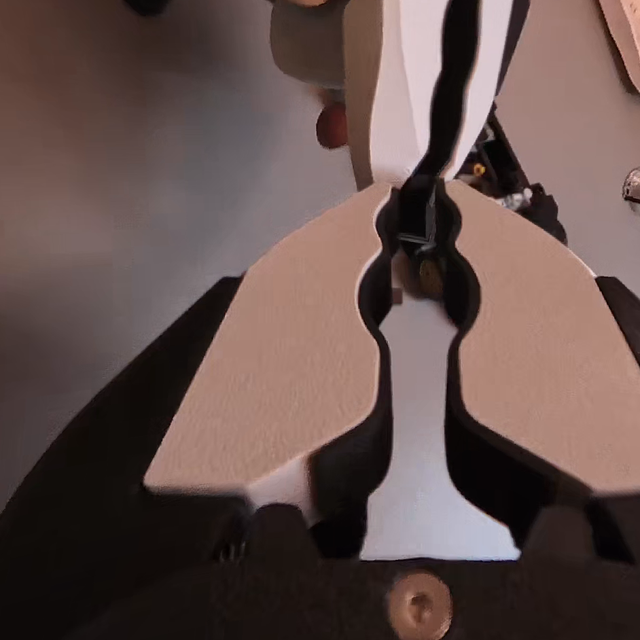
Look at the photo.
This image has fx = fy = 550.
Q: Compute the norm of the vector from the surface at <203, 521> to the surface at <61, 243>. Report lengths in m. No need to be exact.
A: 0.18
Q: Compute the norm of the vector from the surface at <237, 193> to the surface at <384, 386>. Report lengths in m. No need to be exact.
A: 0.18
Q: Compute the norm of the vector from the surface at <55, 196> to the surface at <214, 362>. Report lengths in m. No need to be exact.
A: 0.17
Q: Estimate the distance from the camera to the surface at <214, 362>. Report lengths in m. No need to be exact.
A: 0.09
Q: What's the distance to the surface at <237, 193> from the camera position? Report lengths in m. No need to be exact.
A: 0.24
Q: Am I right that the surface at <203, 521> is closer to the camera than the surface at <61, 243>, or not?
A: yes
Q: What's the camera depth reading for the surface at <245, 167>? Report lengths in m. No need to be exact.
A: 0.25
